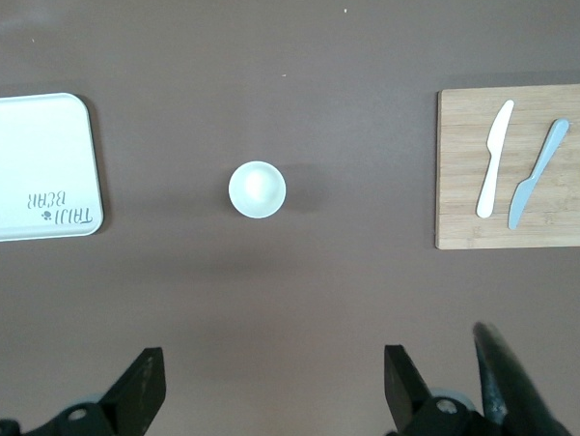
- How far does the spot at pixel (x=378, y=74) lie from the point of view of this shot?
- Estimated at 54.4 centimeters.
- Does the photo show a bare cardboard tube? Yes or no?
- no
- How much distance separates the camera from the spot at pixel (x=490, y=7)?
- 52.0 centimeters.
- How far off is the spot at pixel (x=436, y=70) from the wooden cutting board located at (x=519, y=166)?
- Best guess: 18.8 centimeters.
